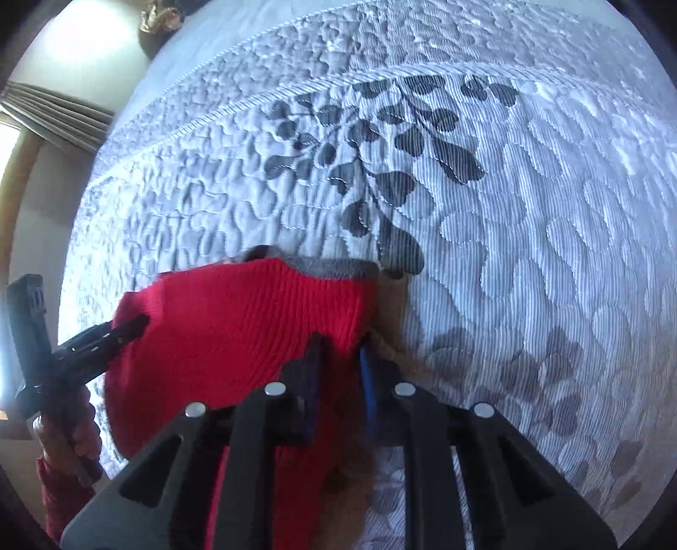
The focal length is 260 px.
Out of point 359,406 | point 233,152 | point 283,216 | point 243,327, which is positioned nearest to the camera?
point 359,406

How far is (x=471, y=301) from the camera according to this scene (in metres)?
0.10

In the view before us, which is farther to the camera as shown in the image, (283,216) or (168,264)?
(168,264)

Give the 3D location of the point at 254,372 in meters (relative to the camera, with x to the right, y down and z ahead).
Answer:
(-0.044, 0.049, 0.122)

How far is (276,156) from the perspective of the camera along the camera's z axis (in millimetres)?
171

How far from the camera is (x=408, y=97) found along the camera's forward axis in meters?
0.13

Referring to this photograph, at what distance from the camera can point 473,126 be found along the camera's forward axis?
0.374 ft

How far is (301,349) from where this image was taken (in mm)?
121

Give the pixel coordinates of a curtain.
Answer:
[55, 114]

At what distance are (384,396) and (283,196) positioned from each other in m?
0.14

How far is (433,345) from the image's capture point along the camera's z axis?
0.357ft

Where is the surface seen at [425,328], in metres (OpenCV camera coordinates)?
(0.039, 0.023, 0.111)

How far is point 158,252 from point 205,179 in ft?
0.29

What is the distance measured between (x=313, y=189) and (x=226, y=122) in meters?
0.15

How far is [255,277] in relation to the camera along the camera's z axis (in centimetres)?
14.1

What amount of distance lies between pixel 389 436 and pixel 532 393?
0.07m

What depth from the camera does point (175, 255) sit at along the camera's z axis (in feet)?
0.66

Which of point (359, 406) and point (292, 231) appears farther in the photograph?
point (292, 231)
